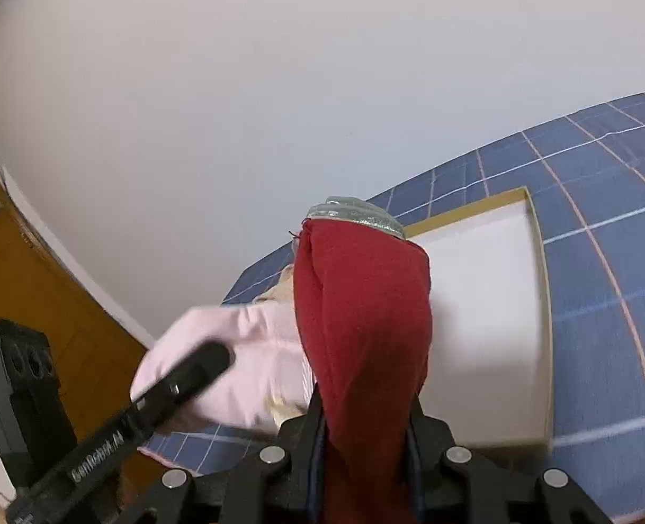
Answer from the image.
how far between the spot at pixel (268,114) and the spot at pixel (535,436)
Options: 63.5 cm | 31.7 cm

63.5 cm

At what distance from the camera does the spot at pixel (269,478) appear?
Options: 3.8 cm | 6.6 cm

6.6 cm

Which is further off, the spot at pixel (268,114) or the spot at pixel (338,364)?
Options: the spot at pixel (268,114) | the spot at pixel (338,364)

the spot at pixel (268,114)

